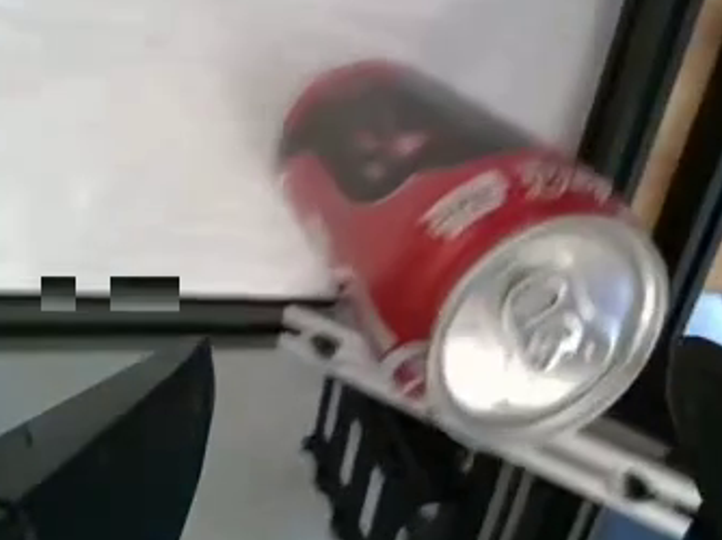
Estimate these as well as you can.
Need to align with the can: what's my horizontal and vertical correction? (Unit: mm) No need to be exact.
10 mm to the right, 6 mm up.

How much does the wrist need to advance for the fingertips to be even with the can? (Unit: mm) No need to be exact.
26 mm.

